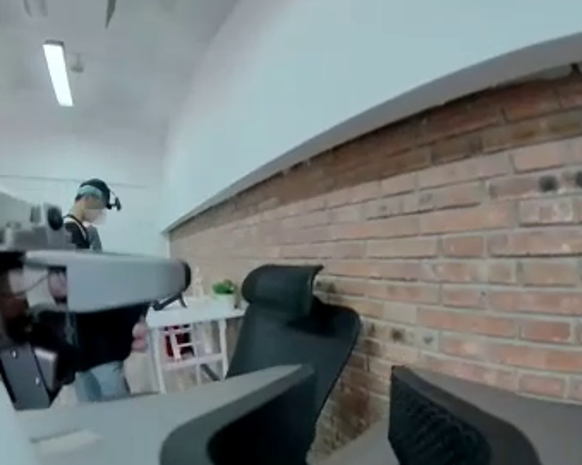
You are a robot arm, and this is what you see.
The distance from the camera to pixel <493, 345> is 16.2 inches.
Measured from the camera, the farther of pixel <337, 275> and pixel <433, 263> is pixel <337, 275>.
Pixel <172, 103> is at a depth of 136.5 inches.
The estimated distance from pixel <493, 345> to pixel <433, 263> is 9.3 inches.
